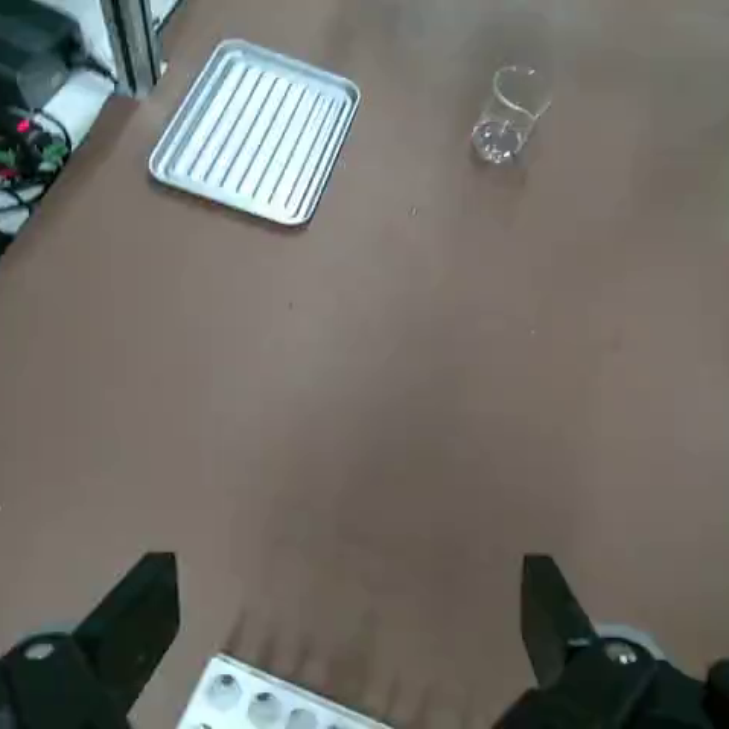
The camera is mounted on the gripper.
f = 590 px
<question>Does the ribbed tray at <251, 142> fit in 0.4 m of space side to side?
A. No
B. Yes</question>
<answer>B</answer>
